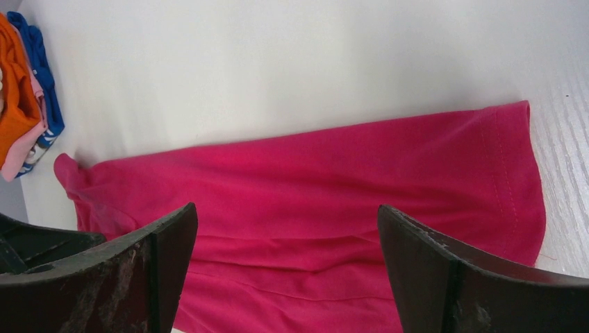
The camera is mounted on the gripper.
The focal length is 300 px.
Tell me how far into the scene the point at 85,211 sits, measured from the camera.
Roughly 47.7 cm.

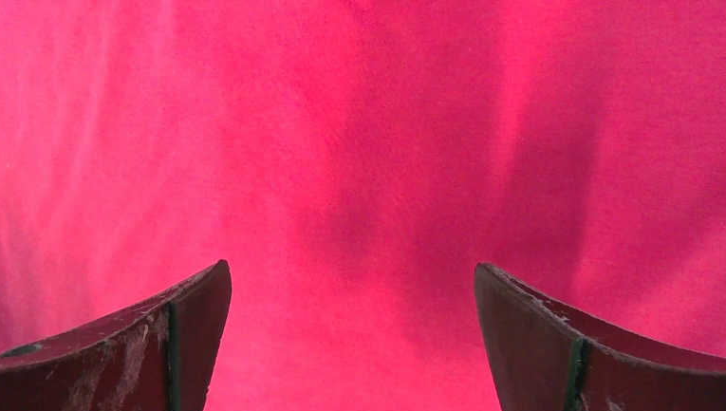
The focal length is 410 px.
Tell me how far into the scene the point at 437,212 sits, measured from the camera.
Roughly 15.5 cm.

